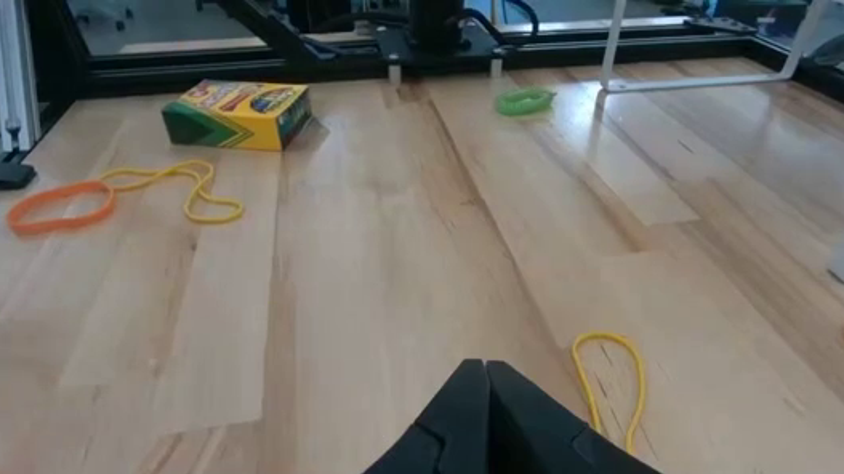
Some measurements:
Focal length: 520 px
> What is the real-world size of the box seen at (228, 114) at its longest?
My estimate is 11.2 centimetres.
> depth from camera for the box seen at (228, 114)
Roughly 40.0 centimetres.
